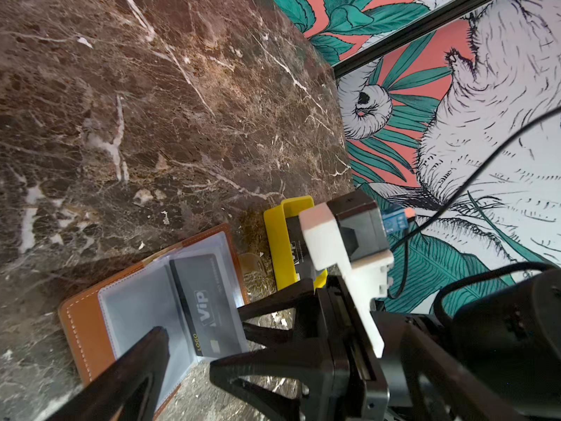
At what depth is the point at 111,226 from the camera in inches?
7.28

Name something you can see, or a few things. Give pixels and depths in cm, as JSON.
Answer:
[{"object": "card holder", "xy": [82, 328], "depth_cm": 14.9}, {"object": "yellow tray", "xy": [279, 240], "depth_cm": 31.5}]

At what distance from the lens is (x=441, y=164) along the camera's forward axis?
2.141 feet

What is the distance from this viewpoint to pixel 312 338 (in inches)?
5.94

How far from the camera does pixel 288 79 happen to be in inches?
18.39

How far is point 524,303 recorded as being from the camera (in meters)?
0.118

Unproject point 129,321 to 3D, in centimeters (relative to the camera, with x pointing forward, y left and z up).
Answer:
(17.2, 10.9, -7.4)

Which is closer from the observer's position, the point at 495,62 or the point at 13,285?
the point at 13,285

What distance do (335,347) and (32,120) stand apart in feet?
0.786

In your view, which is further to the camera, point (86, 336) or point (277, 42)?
point (277, 42)

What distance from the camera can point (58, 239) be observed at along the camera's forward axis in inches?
6.26

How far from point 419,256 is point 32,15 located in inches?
32.75

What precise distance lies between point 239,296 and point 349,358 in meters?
0.151

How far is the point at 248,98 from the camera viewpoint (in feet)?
1.151

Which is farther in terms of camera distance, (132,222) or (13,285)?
(132,222)

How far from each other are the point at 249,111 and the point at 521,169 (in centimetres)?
66.3

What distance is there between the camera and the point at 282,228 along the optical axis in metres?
0.307

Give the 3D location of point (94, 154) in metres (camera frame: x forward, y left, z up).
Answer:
(0.182, 0.144, 0.040)
